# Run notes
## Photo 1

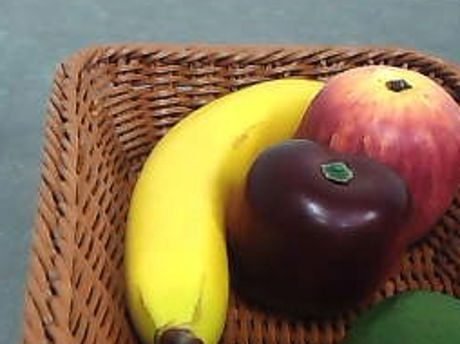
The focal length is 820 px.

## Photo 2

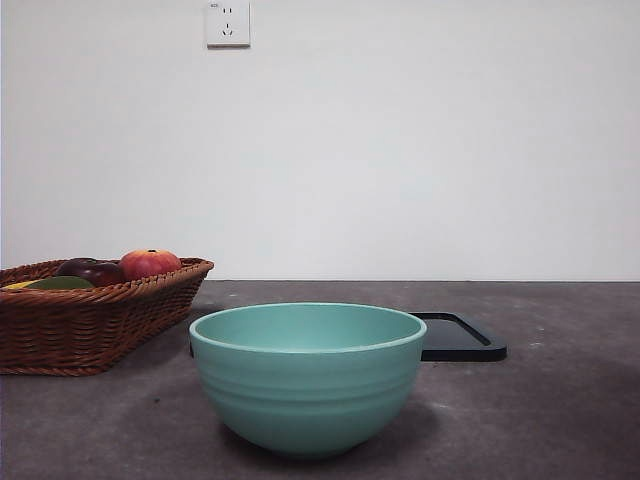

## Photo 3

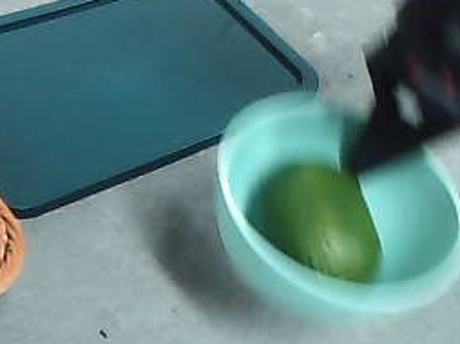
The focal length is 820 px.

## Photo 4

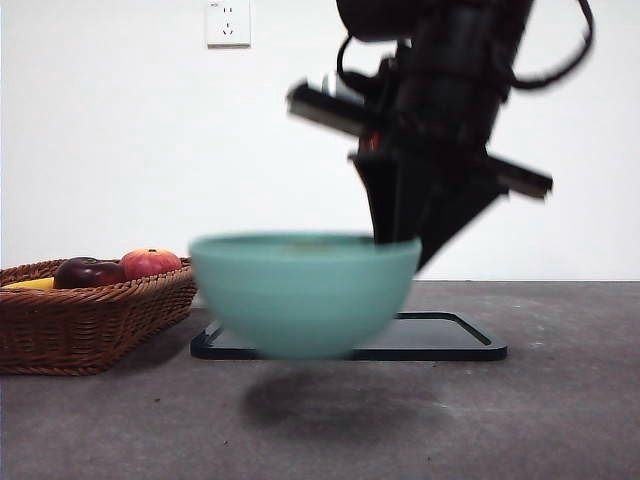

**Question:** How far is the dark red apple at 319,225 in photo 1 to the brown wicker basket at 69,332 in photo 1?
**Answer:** Approximately 9.6 cm

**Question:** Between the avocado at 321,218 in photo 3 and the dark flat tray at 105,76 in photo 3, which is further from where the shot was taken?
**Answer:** The dark flat tray

